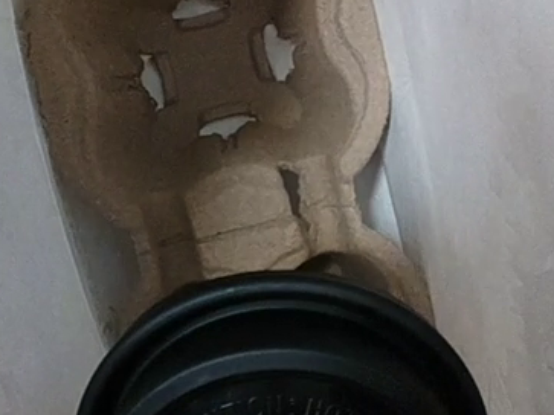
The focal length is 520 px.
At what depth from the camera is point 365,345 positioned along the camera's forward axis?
0.271 ft

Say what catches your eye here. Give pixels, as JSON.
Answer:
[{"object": "brown pulp cup carrier", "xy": [206, 83]}]

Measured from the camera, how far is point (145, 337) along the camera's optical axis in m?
0.087

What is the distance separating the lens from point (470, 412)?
0.297 feet

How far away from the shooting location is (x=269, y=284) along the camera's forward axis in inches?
3.43

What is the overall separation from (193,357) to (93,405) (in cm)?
2.6

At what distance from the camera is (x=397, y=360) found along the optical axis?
8.3 cm

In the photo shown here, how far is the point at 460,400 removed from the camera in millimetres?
90

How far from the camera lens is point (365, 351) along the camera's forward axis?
0.081 m

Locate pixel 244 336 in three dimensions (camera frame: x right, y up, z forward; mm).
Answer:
(-5, -20, 81)

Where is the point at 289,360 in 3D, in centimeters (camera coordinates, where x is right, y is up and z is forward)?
(0.2, -2.3, 7.7)

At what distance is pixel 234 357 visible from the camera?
0.251 feet
